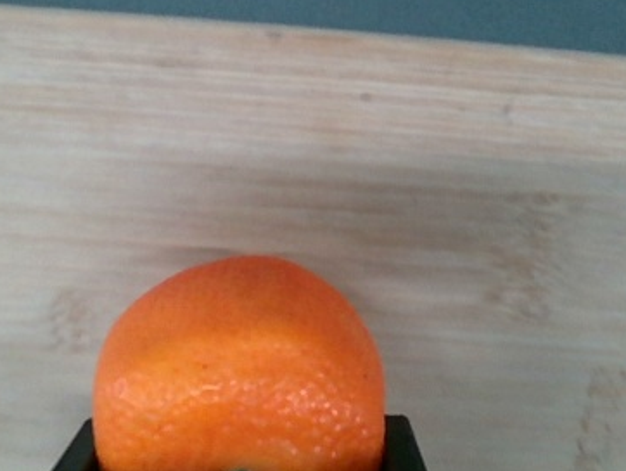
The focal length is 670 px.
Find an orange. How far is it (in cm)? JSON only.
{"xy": [241, 381], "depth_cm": 12.4}
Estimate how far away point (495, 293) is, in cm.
18.3
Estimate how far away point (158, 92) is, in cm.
16.7
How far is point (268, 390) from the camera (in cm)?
12.4
